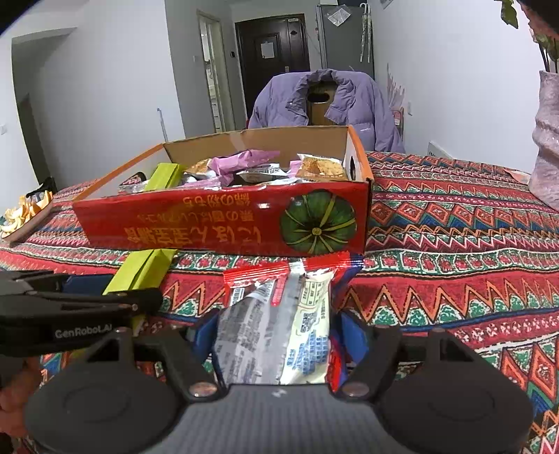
Query: I'm wondering how far point x=173, y=249 is from point x=473, y=363. Give it in inches. No need to be exact.
Result: 10 inches
Query: I'm wondering how far point x=390, y=126 is from point x=166, y=42. Give it in inches. No need to be exact.
Result: 94 inches
Query: I'm wondering how far point x=384, y=252 is from point x=153, y=169. Give it in inches. No need to be exact.
Result: 15 inches
